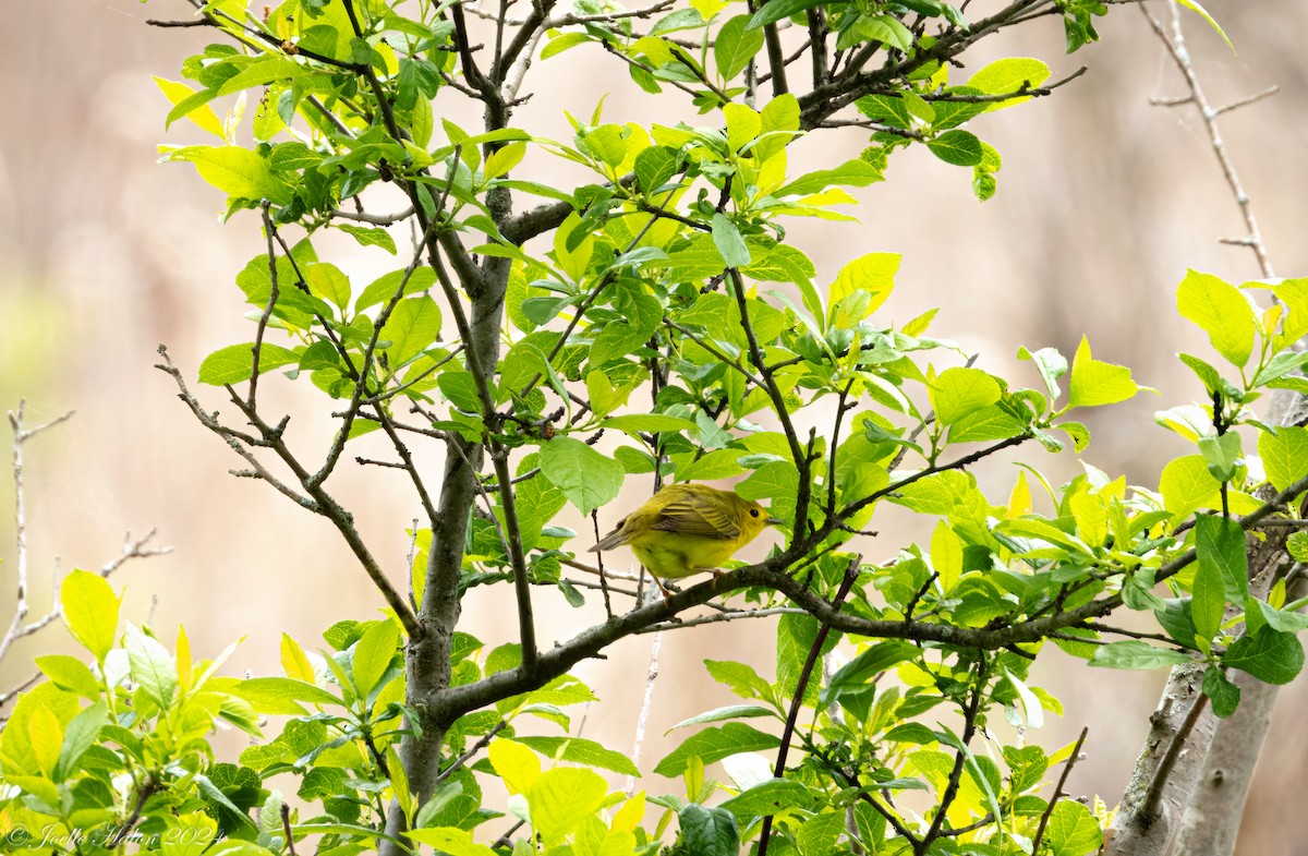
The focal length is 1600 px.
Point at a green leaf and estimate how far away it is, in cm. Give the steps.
Position in the image: (581, 752)
Edges: (515, 737), (640, 771)
Span in pixels = sqrt((640 - 515)^2 + (771 - 737)^2) = 130 px
Physical span ≈ 6.6 cm
Depth = focal length * physical span / span in pixels = 1600 * 6.6 / 130 = 81.2 cm
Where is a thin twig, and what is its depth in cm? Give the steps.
Position in the image: (645, 708)
Edges: (628, 795), (661, 631)
Span in pixels = sqrt((661 - 628)^2 + (795 - 631)^2) = 167 px
Physical span ≈ 10.3 cm
Depth = focal length * physical span / span in pixels = 1600 * 10.3 / 167 = 98.7 cm
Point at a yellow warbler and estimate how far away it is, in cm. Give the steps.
Position in the image: (687, 530)
Edges: (590, 549), (780, 521)
Span in pixels = sqrt((780 - 590)^2 + (549 - 521)^2) = 192 px
Physical span ≈ 11.9 cm
Depth = focal length * physical span / span in pixels = 1600 * 11.9 / 192 = 99.2 cm
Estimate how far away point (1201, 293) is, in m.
0.70
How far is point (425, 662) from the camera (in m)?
0.84
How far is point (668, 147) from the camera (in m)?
0.70
